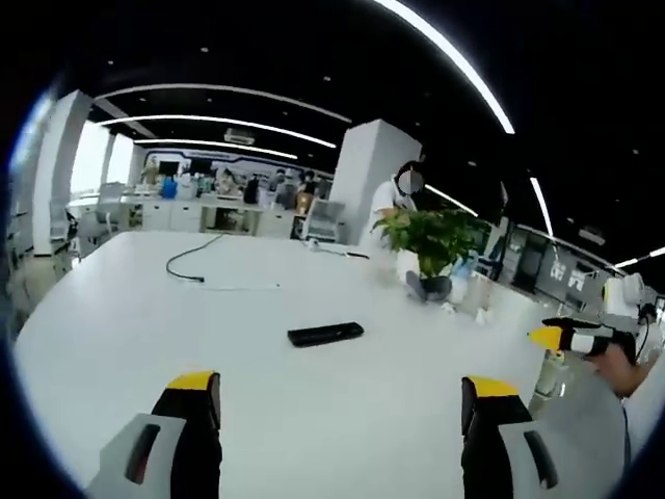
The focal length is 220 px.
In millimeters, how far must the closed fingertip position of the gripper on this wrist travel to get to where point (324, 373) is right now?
207

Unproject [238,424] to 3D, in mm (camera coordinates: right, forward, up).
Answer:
(-118, 176, -174)

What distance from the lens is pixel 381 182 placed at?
3159 millimetres

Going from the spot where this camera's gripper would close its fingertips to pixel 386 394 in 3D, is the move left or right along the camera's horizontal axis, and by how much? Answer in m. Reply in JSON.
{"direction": "right", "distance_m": 0.063}

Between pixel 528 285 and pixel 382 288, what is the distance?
619.6 centimetres

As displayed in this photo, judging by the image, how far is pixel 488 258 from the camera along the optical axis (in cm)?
154.0

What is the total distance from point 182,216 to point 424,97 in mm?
3258

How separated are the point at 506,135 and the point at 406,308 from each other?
10.329ft

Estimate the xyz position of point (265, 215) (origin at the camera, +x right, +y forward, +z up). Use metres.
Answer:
(-0.996, 2.591, 0.655)

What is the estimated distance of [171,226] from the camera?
189.0 cm

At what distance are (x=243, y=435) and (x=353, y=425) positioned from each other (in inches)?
5.11

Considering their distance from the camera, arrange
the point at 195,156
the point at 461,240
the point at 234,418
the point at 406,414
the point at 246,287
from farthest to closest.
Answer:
the point at 195,156, the point at 461,240, the point at 246,287, the point at 406,414, the point at 234,418

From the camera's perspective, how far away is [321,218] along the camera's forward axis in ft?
9.08

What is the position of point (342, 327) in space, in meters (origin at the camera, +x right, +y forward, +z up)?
(-0.004, 0.420, -0.118)

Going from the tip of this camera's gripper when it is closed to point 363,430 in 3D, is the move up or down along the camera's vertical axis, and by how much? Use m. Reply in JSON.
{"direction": "down", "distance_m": 0.144}

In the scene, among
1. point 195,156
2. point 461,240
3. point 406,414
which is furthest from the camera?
point 195,156

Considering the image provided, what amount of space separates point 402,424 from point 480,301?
554mm

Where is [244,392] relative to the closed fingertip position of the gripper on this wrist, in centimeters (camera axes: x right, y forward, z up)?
(-12.4, 10.1, -10.7)

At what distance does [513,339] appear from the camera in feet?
1.64

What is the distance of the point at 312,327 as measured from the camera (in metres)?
0.40

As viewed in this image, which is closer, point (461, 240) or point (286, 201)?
point (461, 240)

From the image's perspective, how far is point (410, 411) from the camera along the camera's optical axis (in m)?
0.25

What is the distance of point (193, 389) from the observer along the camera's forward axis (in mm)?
71

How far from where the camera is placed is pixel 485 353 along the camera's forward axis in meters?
0.42

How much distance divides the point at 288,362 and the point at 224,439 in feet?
0.53

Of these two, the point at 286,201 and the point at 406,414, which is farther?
the point at 286,201

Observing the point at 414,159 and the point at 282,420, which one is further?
the point at 414,159
